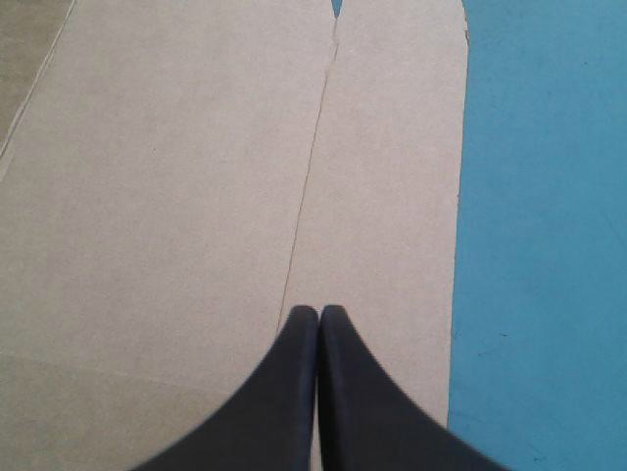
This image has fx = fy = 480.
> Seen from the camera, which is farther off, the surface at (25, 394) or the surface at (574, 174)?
surface at (574, 174)
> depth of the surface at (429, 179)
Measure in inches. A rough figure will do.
13
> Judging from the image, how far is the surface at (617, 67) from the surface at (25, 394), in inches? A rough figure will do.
17
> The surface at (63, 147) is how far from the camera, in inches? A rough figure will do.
12
